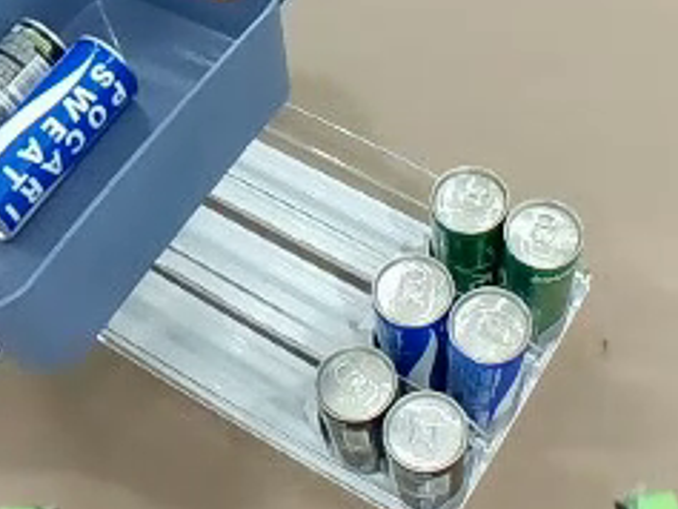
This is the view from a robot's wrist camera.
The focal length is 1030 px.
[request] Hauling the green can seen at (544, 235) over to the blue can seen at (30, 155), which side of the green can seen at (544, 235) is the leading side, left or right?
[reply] left
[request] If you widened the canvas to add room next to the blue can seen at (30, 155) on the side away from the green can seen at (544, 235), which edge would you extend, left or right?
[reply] left
